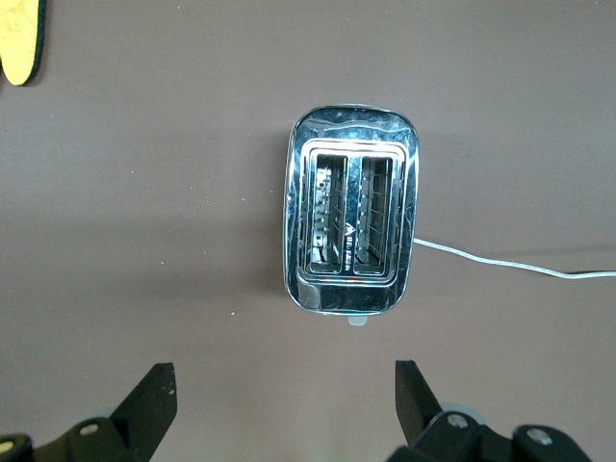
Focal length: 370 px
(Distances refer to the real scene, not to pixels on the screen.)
### How far apart, point to point, are the spot at x=469, y=425 and the spot at x=201, y=414? Roughly is fine.
671 millimetres

### Need depth of the toaster from the camera. Roughly is fine.
442 millimetres

